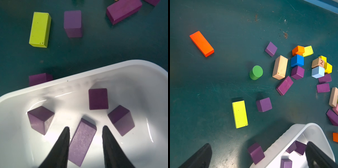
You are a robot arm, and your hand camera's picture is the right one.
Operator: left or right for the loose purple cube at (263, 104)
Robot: Right.
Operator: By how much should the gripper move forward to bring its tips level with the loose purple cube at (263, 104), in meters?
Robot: Roughly 0.138 meters.
